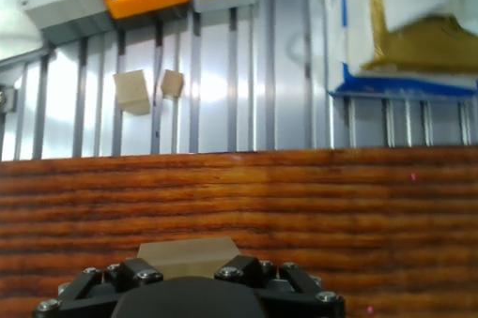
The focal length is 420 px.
Work out how long the block near (130,82) is. A rough figure will do.
Answer: 4 cm.
In the real world, how wide is the block near (130,82)? A rough figure will do.
Answer: 3 cm.
